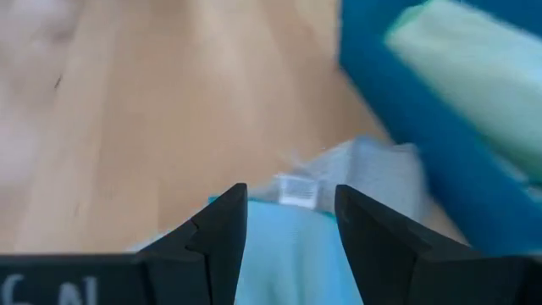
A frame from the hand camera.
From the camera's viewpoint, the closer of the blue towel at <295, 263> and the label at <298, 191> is the blue towel.
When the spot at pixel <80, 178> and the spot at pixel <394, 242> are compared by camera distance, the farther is the spot at pixel <80, 178>.
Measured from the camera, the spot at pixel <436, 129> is 7 in away.
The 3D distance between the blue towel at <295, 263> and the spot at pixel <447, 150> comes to 5 in.
